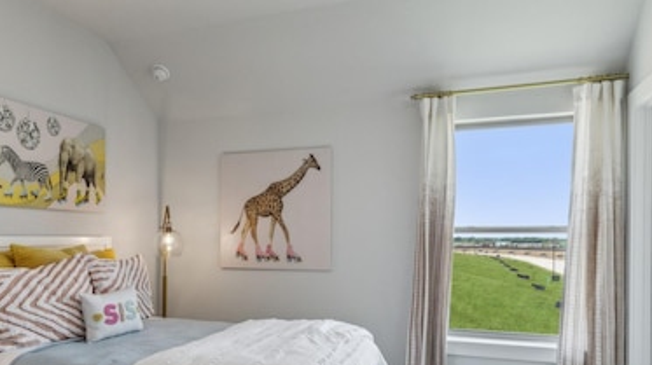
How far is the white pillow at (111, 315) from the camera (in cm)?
248.0
